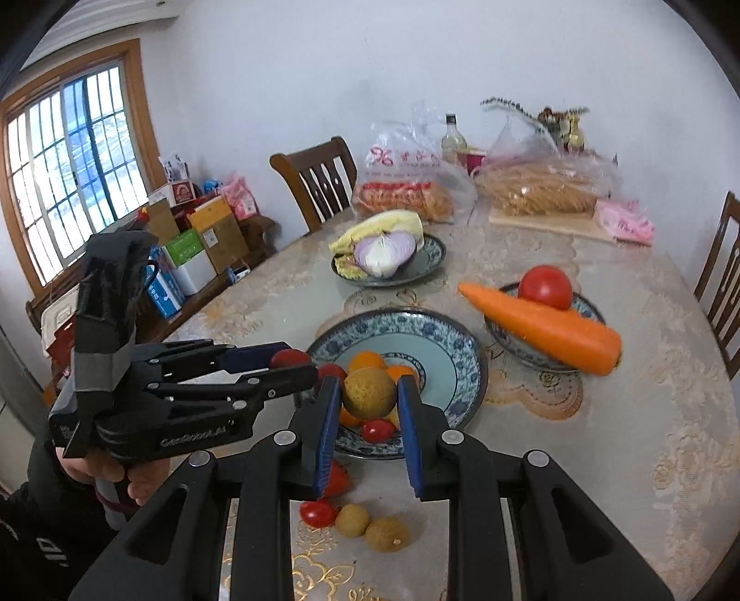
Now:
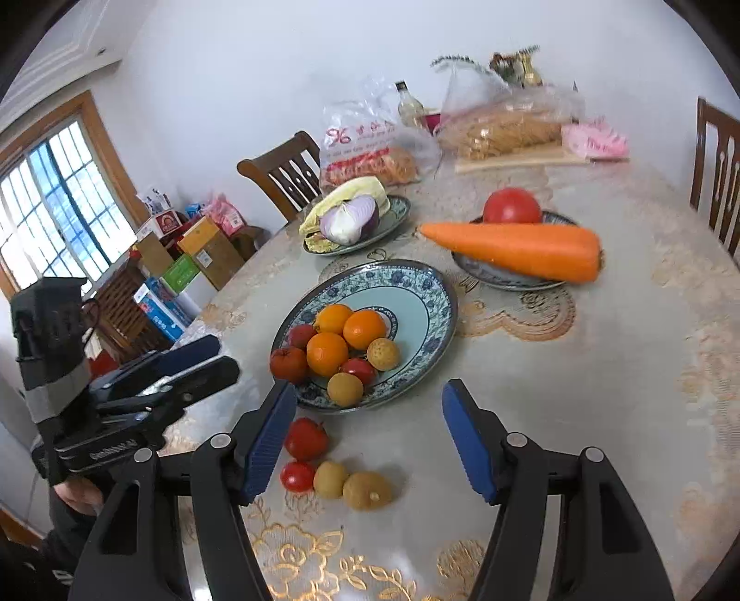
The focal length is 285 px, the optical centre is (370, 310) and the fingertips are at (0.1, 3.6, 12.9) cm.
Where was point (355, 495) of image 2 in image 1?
[381, 539]
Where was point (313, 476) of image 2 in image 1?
[336, 515]
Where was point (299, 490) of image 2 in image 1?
[317, 525]
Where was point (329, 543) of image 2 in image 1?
[340, 574]
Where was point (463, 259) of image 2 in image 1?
[493, 324]
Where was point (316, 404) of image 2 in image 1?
[340, 444]
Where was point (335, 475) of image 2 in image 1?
[360, 517]
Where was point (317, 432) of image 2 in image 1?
[340, 472]
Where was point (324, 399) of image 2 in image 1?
[349, 441]
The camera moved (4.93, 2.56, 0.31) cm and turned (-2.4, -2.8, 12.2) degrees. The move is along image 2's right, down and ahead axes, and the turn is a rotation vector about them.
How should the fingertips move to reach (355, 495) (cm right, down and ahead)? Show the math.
Match in image 1: (381, 539)
Lens distortion: too large to triangulate
Depth ≈ 13.5 cm
Right of the camera ≈ -0.9 cm
Down from the camera ≈ 10.3 cm
From the fingertips = (right, down, depth) - fingertips = (-0.9, 10.3, 13.5) - (0.1, 3.6, 12.9) = (-1.0, 6.7, 0.6) cm
Between the fingers? no
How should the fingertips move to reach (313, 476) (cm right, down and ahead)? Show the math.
Match in image 1: (336, 515)
Lens distortion: too large to triangulate
Depth ≈ 15.9 cm
Right of the camera ≈ -3.7 cm
Down from the camera ≈ 10.7 cm
From the fingertips = (right, down, depth) - fingertips = (-3.7, 10.7, 15.9) - (0.1, 3.6, 12.9) = (-3.8, 7.1, 3.0) cm
Between the fingers? no
